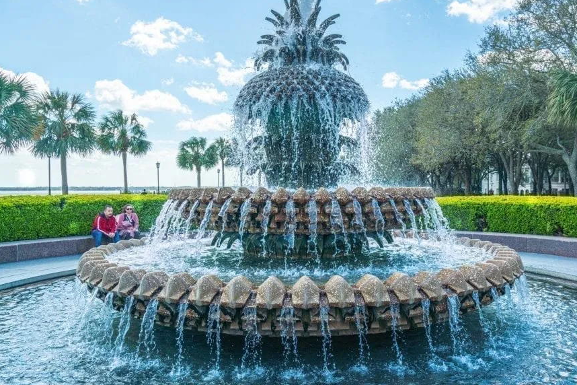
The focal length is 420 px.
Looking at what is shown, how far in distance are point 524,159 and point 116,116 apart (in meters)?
36.8

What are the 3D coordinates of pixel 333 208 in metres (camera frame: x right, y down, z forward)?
(0.52, 0.19, 4.78)

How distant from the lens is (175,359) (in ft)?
14.1

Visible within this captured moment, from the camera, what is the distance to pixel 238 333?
12.8ft

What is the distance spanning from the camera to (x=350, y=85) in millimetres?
6176

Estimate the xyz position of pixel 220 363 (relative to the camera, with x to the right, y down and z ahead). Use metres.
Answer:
(-0.65, 1.66, 4.14)

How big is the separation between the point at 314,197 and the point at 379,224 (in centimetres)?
88

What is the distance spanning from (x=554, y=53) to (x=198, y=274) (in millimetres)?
23236

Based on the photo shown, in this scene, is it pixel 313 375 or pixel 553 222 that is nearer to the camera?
pixel 313 375

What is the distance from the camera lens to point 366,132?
6.98 m

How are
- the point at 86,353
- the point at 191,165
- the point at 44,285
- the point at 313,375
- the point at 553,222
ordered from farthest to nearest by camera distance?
the point at 191,165, the point at 553,222, the point at 44,285, the point at 86,353, the point at 313,375

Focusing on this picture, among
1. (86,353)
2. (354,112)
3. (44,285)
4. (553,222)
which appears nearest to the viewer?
(86,353)

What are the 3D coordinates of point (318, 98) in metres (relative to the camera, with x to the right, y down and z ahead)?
(0.43, -1.32, 5.94)

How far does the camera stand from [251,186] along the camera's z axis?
6.65 meters

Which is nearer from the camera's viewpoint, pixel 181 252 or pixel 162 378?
pixel 162 378

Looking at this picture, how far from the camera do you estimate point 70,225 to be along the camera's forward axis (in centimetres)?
1259

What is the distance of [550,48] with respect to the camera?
21.1 m

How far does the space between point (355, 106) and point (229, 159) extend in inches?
171

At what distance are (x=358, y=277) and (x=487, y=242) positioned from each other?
3.10m

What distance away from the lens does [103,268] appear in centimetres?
476

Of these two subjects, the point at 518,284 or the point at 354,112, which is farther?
the point at 354,112

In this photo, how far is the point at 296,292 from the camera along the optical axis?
3753mm

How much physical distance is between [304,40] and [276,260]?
137 inches
